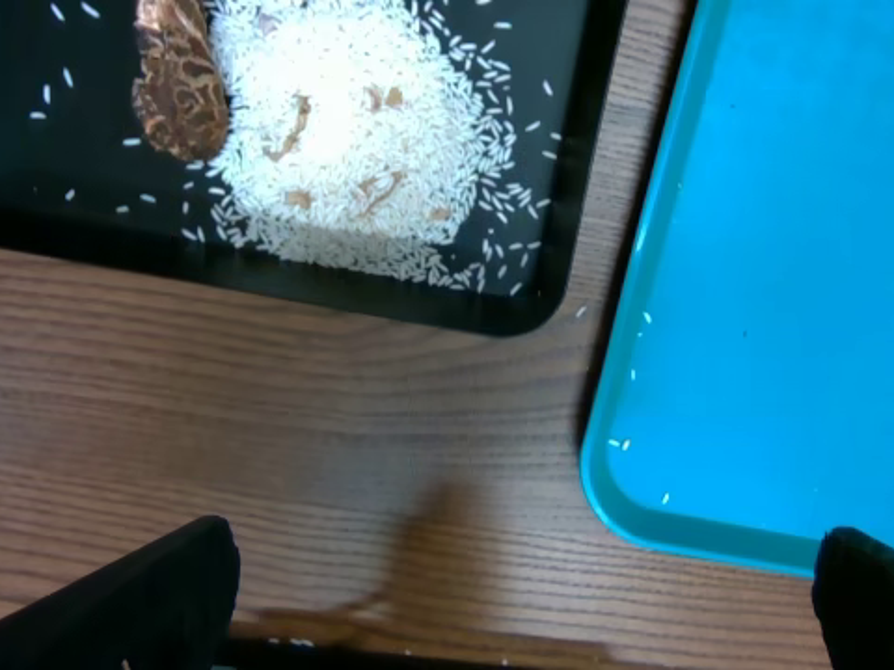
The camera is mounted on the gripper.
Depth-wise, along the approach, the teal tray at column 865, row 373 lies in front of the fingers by 18.7 centimetres.
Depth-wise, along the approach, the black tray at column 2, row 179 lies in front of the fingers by 18.7 centimetres.
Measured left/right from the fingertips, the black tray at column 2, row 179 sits 22.3 centimetres left.
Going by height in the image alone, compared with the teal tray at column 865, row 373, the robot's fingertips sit lower.
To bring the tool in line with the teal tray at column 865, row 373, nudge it right.
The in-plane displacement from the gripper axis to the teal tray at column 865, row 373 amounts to 16.5 centimetres right and 7.4 centimetres down.
